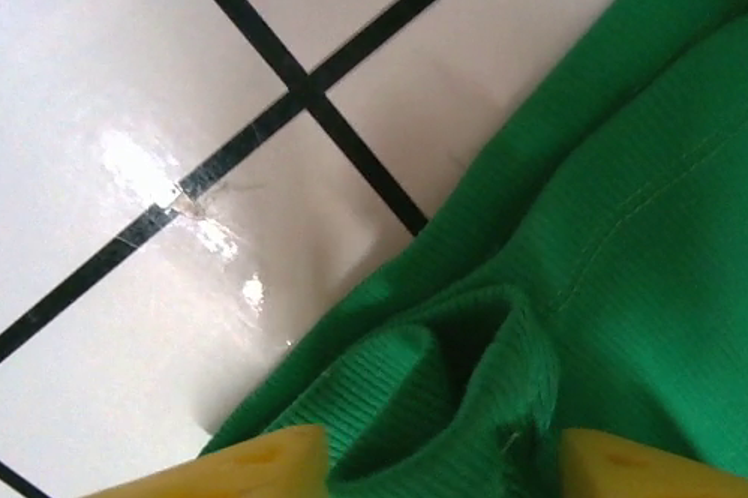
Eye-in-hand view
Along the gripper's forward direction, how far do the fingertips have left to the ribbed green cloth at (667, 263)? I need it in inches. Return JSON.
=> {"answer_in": 0.6}
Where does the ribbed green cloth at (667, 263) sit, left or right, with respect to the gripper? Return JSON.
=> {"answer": "right"}
